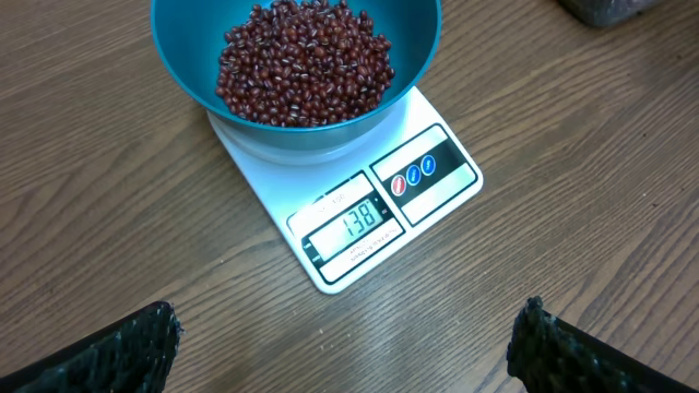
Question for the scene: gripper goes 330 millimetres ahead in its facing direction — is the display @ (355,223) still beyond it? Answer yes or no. no
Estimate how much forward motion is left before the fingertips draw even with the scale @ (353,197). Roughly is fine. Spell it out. one hundred sixty-one millimetres
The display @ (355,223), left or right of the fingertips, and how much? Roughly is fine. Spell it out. right by four millimetres
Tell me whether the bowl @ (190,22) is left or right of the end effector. left
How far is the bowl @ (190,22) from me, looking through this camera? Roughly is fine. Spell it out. two hundred twenty-six millimetres
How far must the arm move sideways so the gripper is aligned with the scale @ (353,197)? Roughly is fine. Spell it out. right by two millimetres
